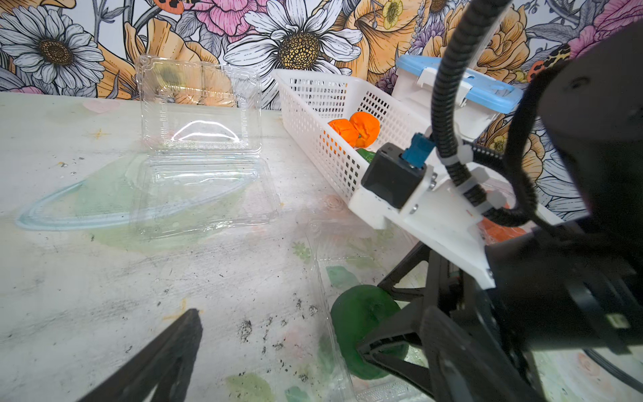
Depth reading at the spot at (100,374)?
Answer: In this image, the depth of the spot at (100,374) is roughly 16.6 cm.
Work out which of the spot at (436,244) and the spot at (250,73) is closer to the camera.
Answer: Of the spot at (436,244) and the spot at (250,73), nearest the camera position is the spot at (436,244).
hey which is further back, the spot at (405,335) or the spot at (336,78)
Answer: Between the spot at (336,78) and the spot at (405,335), the one that lies farther from the camera is the spot at (336,78).
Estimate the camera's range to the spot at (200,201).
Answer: Measured from the camera, the spot at (200,201) is 29.8 cm away.
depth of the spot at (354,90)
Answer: The distance from the camera to the spot at (354,90) comes out to 57.3 cm.
